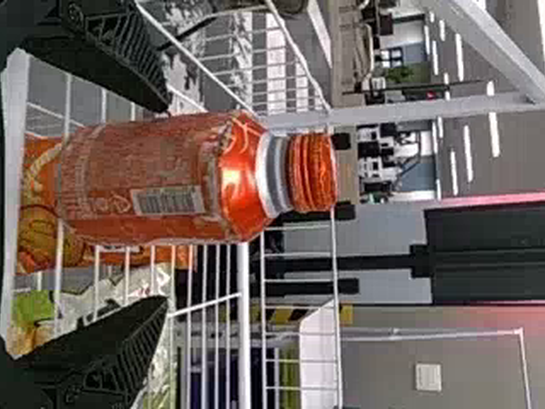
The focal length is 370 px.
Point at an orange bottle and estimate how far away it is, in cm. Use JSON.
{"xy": [184, 179], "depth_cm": 15.3}
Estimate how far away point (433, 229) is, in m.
1.301
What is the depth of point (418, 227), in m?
2.033
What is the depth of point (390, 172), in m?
8.230
